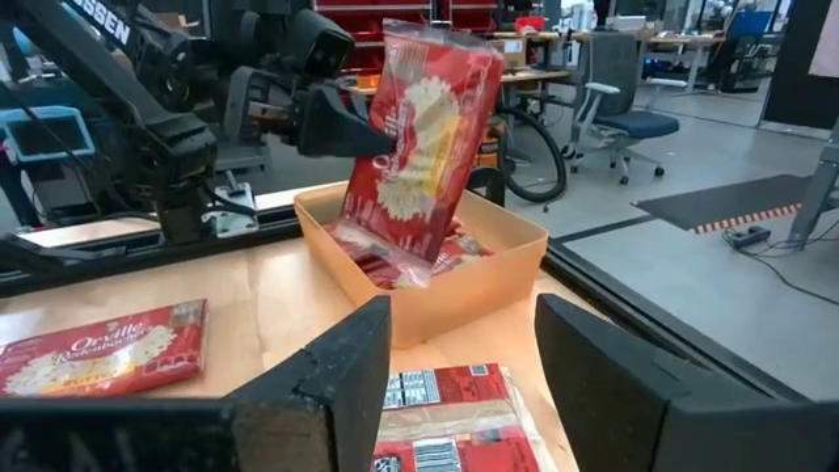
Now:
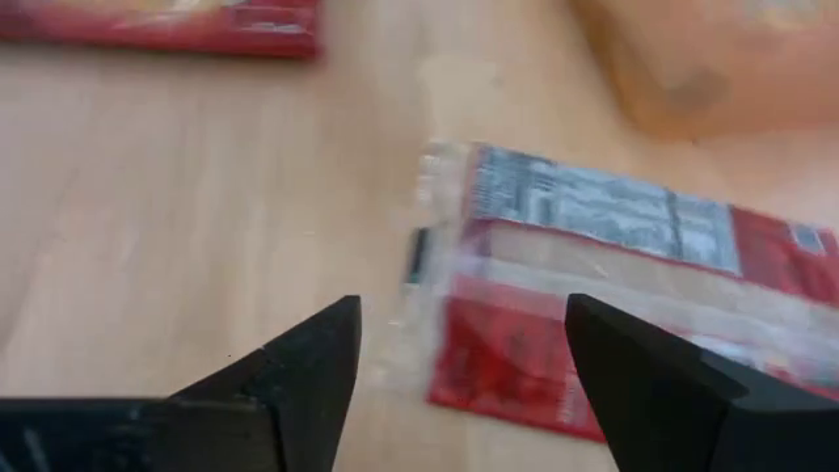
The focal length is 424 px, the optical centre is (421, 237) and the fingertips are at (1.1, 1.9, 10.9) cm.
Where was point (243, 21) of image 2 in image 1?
[150, 370]
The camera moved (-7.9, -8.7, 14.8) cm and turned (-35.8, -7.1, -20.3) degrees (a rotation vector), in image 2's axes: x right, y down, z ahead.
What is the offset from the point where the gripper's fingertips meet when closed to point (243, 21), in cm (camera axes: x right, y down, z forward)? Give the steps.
Same point in image 1: (150, 370)
Lens distortion: small, but the parallax is too slight for a reliable depth
Estimated depth ~ 17.9 cm
Right of the camera = (x - centre x) * depth / focal length = (243 - 421) * 17.9 / 424 = -7.5 cm
Down from the camera = (y - centre y) * depth / focal length = (21 - 237) * 17.9 / 424 = -9.1 cm
From the fingertips = (right, down, depth) - fingertips = (-7.5, -9.1, 17.9) - (1.1, 1.9, 10.9) = (-8.6, -11.0, 7.0) cm
Between the fingers? no
